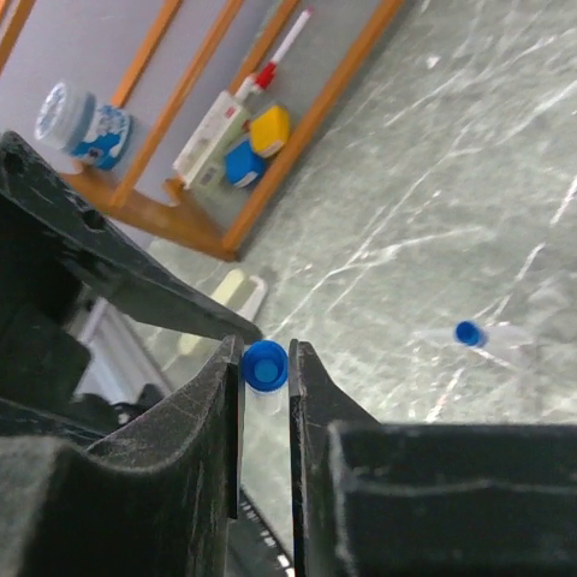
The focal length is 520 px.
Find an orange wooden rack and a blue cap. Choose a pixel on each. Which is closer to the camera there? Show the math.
Orange wooden rack: at (178, 221), depth ≈ 56.9 cm
Blue cap: at (262, 363), depth ≈ 13.1 cm
Compare the depths: 13.1 < 56.9
Answer: blue cap
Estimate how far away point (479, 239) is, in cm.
39.6
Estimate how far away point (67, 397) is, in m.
0.196
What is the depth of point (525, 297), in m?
0.360
